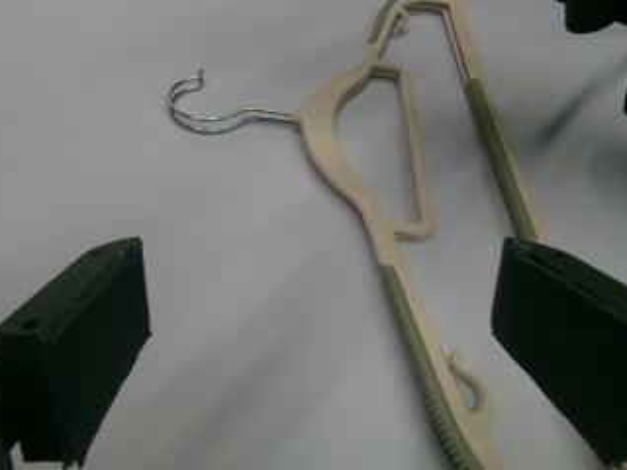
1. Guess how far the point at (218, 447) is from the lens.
That's 143 mm.
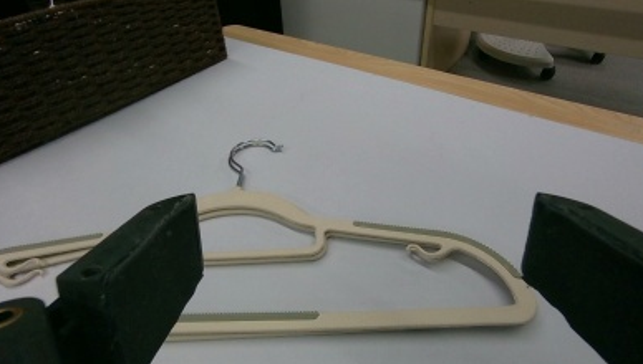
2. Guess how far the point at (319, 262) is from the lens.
That's 262 mm.
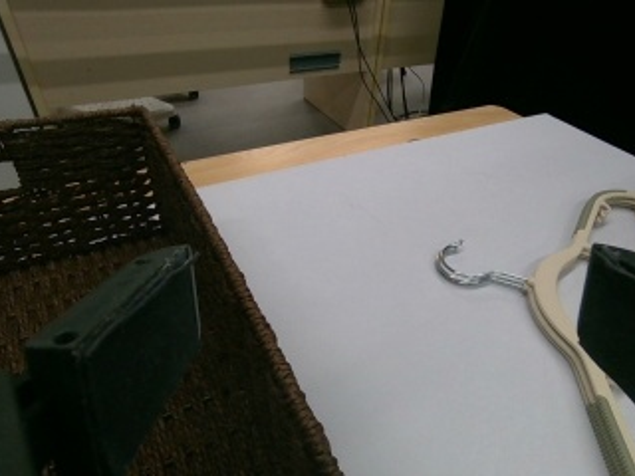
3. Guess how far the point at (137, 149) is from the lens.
That's 352 mm.
